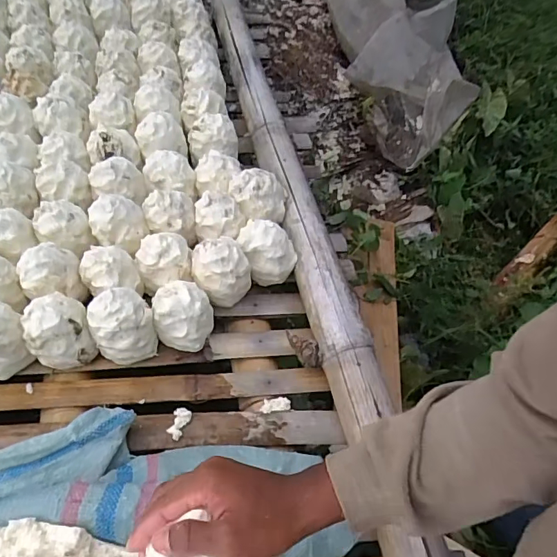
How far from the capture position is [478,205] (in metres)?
2.158

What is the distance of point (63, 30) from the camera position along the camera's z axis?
3.135 feet

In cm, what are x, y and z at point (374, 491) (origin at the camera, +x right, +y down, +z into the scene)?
(7.0, 15.8, 35.0)

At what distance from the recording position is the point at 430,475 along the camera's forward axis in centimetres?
34.7

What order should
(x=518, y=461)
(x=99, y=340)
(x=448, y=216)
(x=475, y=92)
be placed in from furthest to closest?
(x=475, y=92)
(x=448, y=216)
(x=99, y=340)
(x=518, y=461)

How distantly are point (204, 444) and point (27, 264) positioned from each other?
0.339 meters

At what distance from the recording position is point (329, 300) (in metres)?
0.672

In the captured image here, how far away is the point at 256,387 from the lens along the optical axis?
67.5 cm

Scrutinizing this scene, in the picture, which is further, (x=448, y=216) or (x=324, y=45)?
(x=324, y=45)

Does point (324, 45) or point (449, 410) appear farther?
point (324, 45)

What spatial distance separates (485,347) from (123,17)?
1.521m

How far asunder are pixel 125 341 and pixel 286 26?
8.120 feet

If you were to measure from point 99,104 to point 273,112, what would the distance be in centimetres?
31.7

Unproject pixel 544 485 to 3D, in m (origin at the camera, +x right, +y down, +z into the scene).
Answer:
(0.193, 0.151, 0.355)

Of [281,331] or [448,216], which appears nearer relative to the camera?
[281,331]

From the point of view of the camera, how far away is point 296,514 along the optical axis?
34.8 centimetres

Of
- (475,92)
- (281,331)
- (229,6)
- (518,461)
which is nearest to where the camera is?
(518,461)

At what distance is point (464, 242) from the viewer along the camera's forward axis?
6.819 feet

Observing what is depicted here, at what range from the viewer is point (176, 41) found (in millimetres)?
1013

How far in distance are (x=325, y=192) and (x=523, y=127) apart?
39.90 inches

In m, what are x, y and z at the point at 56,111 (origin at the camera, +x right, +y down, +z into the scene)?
(-0.390, -0.291, 0.801)

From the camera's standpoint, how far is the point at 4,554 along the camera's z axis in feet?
1.466

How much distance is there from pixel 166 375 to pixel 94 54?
0.714 m
